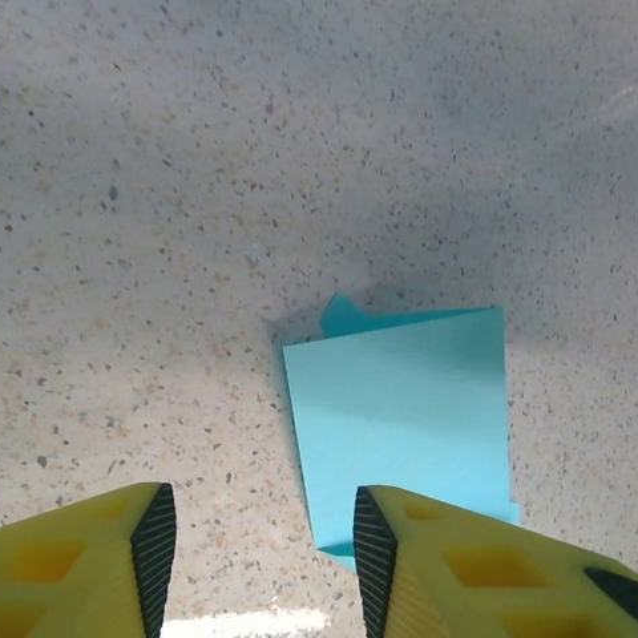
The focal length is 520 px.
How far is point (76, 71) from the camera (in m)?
0.205
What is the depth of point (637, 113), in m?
0.361
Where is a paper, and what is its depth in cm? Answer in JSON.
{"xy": [398, 398], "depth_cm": 21.7}
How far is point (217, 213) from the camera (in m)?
0.224
